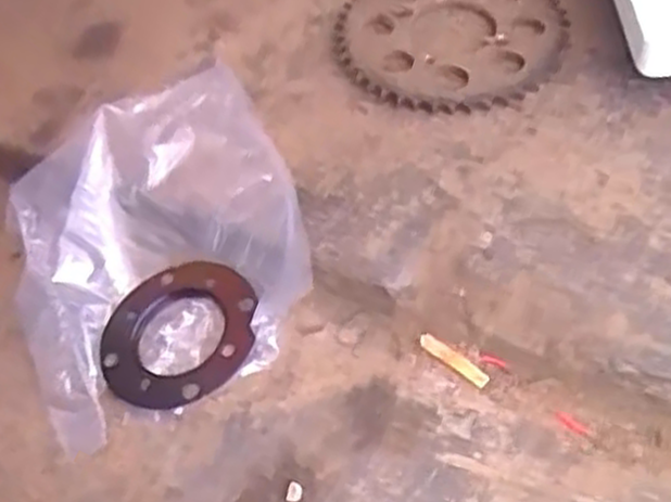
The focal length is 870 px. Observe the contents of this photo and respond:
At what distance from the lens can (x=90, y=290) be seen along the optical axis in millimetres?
568

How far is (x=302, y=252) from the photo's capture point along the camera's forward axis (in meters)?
0.525

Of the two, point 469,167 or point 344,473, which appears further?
point 469,167

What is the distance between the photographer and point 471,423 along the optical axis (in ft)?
1.596

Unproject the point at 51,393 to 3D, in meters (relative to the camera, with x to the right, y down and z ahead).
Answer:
(-0.175, 0.088, 0.542)

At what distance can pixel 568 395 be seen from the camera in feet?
1.587

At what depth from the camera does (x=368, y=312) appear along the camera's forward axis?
1.761 ft

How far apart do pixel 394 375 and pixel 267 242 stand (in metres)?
0.118

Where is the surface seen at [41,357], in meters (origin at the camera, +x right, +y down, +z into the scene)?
(-0.185, 0.068, 0.556)

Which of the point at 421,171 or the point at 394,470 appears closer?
the point at 394,470

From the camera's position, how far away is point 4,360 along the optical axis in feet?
1.857

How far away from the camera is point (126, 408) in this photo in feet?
1.724

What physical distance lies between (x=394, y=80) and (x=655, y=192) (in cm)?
19.5

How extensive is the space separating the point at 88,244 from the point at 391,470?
249 mm

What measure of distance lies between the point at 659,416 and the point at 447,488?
12.5 cm

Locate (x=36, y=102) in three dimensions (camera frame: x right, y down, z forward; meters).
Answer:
(-0.215, -0.107, 0.646)

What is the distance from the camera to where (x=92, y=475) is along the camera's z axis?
50.6cm

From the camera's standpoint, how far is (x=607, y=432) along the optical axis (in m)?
0.472

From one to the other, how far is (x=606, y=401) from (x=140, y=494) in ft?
0.882

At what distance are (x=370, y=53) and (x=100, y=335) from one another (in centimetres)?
27.5

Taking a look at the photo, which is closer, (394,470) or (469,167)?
(394,470)
